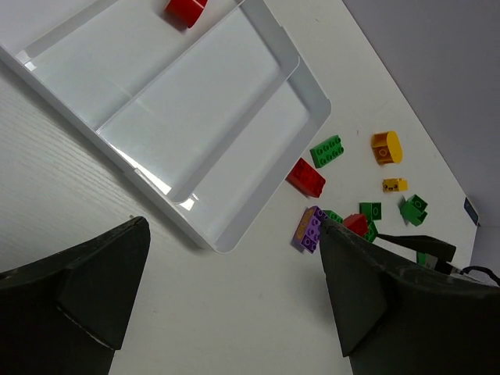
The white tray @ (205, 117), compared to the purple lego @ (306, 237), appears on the left side in the image.
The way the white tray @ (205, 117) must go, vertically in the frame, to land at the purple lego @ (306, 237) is down.
